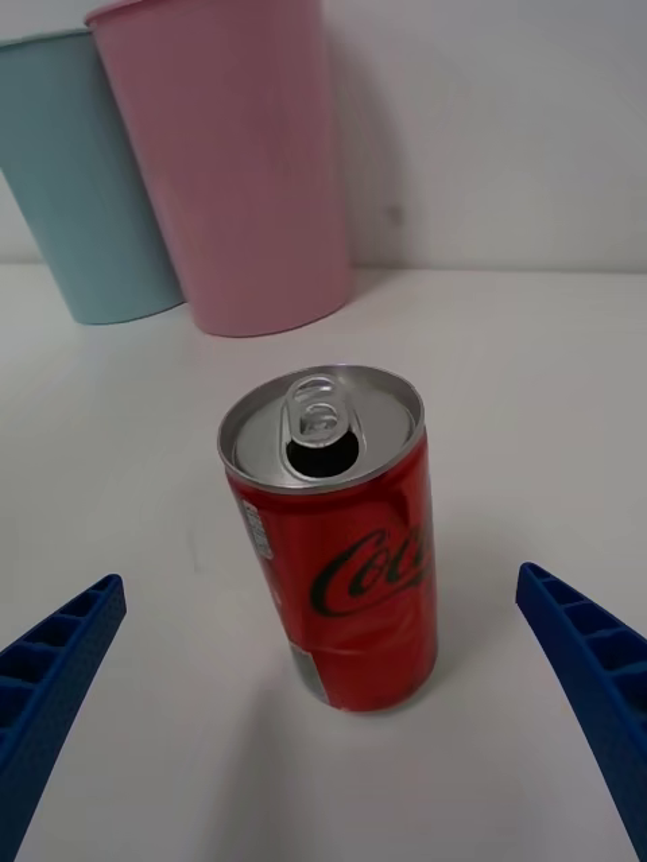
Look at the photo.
Question: Any idea how wide the can near (337, 532) is? Reply in plain English.
Answer: A grasp on the can near (337, 532) requires a jaw opening of about 4.7 cm.

